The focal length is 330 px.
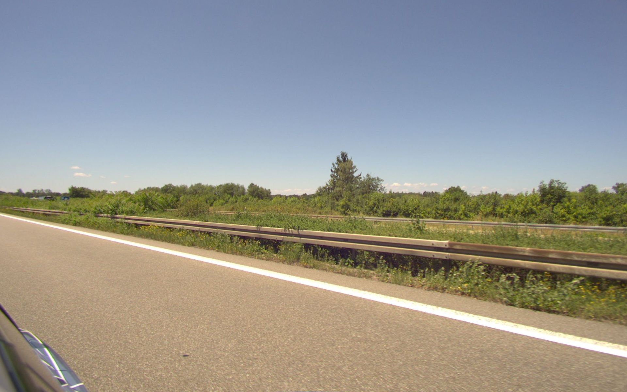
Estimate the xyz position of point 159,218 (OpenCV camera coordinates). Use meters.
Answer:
(-6.17, 0.94, 13.44)

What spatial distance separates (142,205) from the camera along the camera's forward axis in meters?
17.0

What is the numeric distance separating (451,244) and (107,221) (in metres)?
16.3

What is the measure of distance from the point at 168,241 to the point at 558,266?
35.5 feet

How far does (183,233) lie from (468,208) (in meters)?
28.3

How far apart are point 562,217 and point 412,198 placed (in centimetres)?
1330

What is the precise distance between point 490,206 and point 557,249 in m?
28.3

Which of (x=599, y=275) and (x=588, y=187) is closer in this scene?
(x=599, y=275)

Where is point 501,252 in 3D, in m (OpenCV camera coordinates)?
(2.93, 0.84, 4.95)

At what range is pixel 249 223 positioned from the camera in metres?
9.52

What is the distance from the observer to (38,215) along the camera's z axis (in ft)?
92.2

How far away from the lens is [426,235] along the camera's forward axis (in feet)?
21.4

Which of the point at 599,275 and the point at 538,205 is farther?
the point at 538,205

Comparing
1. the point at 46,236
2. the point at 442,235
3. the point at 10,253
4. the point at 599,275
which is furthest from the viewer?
the point at 46,236

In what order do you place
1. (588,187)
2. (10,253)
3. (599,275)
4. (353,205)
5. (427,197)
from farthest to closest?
(353,205) → (427,197) → (588,187) → (10,253) → (599,275)

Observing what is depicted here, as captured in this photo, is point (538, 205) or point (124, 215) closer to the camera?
point (124, 215)

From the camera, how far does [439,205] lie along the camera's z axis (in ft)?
106

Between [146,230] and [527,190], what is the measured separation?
99.6 ft

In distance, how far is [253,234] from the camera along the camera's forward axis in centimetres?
886

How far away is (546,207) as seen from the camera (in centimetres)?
2669

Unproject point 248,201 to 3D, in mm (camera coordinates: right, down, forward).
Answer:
(-9961, 1027, 54233)

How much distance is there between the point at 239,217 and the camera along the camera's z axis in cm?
1148

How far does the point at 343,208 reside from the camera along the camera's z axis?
131 ft
